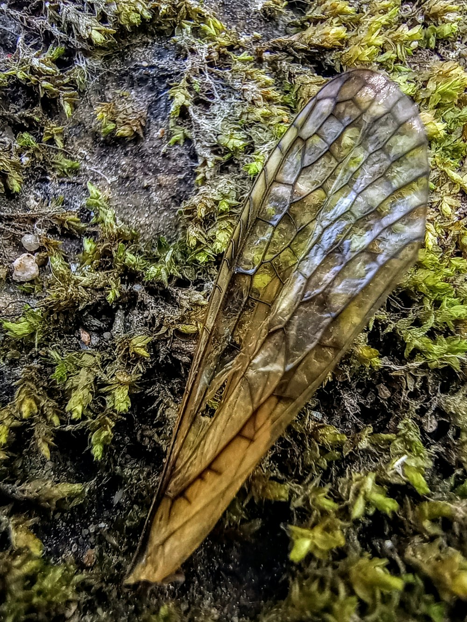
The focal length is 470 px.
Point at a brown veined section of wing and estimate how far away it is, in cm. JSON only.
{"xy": [291, 297], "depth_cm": 2.3}
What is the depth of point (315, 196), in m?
0.025
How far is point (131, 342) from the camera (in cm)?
3.1
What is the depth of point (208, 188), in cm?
3.5
